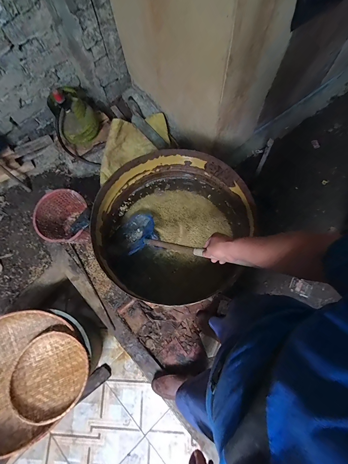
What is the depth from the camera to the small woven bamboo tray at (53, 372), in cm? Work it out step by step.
Edges: (47, 332), (47, 424)
Actual span across the view ≈ 44.5 cm
Apparent span = 424 − 332 = 92 px
Focal length ≈ 230 px
Distance = focal length × actual span ÷ apparent span = 230 × 44.5 ÷ 92 = 111.2 cm
